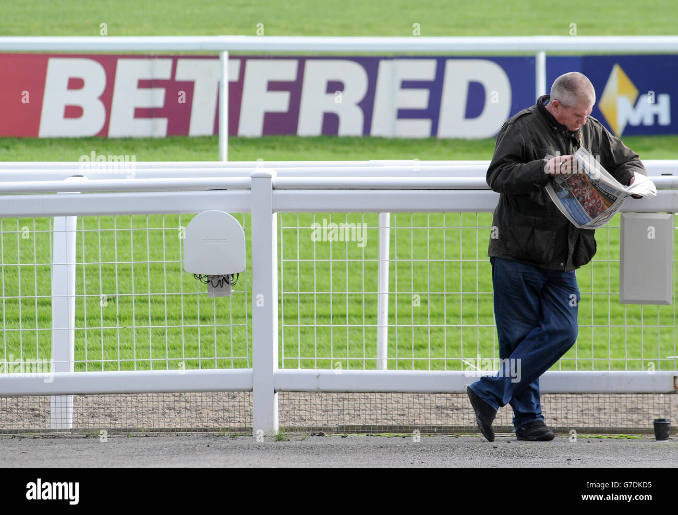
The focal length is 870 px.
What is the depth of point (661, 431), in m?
4.305
